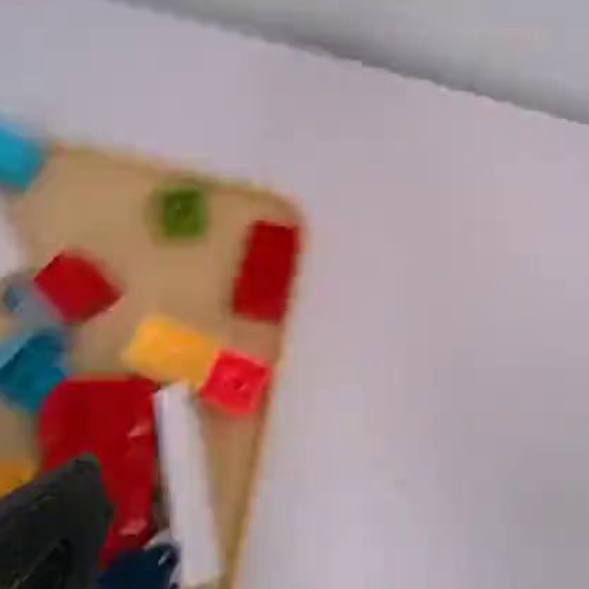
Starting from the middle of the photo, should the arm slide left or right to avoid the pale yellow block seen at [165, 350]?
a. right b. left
a
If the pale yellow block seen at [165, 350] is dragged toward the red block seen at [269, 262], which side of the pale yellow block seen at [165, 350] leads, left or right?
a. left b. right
b
